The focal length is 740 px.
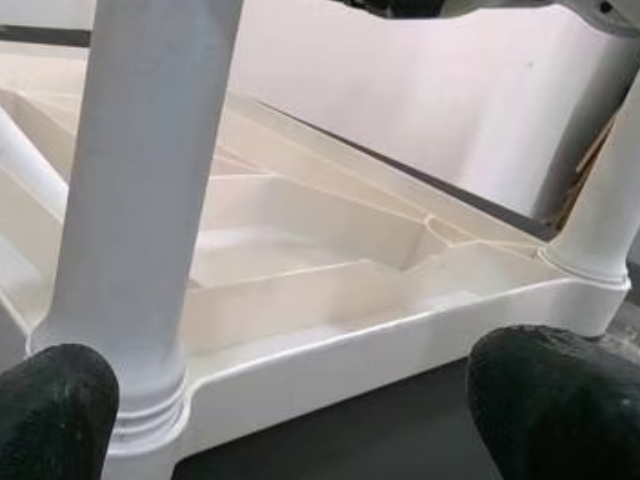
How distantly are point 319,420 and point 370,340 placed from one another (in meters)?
0.040

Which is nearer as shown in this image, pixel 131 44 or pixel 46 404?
pixel 46 404

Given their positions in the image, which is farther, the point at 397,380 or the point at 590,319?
the point at 590,319

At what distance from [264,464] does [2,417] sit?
0.708 feet

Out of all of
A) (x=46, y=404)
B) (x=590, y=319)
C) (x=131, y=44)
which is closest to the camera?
(x=46, y=404)

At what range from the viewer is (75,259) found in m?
0.215

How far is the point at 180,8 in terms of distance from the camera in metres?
0.187

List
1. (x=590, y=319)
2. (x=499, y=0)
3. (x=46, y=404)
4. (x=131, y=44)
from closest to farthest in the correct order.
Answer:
(x=46, y=404) → (x=131, y=44) → (x=499, y=0) → (x=590, y=319)

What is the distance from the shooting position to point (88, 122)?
203 mm

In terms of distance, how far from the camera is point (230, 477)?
0.871 feet

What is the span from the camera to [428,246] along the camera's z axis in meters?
0.470

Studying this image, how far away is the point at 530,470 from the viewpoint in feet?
0.291

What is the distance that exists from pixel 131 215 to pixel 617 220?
0.349 m

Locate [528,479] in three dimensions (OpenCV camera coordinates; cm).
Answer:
(2.4, 2.8, 8.9)

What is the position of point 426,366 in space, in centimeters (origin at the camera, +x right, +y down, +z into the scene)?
(5.1, 6.2, 36.5)

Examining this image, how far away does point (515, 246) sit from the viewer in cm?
48.7

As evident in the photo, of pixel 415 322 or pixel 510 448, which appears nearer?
pixel 510 448

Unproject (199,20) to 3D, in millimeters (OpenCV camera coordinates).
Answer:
(-31, -56, 191)

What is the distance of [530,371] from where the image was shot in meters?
0.092

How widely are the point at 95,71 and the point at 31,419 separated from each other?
0.143 metres

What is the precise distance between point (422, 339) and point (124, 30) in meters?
0.212

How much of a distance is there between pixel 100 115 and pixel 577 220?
35.6 cm

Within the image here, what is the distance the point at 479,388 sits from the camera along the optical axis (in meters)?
0.104
